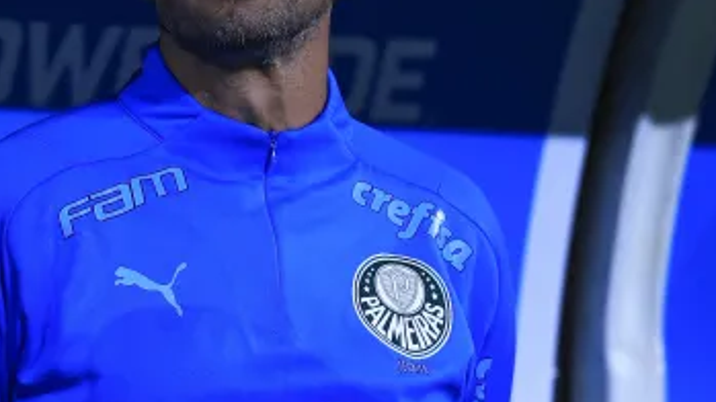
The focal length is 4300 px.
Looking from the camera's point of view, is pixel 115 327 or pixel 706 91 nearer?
pixel 115 327

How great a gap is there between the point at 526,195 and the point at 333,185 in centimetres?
67

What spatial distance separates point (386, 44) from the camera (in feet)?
21.9

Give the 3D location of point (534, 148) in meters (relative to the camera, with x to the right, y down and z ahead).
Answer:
(0.28, -0.08, 6.87)

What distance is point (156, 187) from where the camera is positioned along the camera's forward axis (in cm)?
609

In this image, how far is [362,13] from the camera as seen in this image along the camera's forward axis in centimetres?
662

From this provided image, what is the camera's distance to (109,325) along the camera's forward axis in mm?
5919

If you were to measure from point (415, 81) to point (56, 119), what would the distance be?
26.4 inches

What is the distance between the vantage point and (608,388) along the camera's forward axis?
690 centimetres

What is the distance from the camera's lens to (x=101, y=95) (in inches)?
250

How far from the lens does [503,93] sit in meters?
6.84

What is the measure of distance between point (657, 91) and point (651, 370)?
0.45 metres

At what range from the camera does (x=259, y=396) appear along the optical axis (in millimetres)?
5963

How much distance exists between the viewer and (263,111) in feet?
20.3

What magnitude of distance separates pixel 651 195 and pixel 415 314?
861 mm

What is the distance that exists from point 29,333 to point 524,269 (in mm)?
1190

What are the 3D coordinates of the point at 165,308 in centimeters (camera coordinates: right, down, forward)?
(-27, 15, 597)

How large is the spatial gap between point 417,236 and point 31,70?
63cm

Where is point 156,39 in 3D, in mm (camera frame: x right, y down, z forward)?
(-295, -236, 6313)
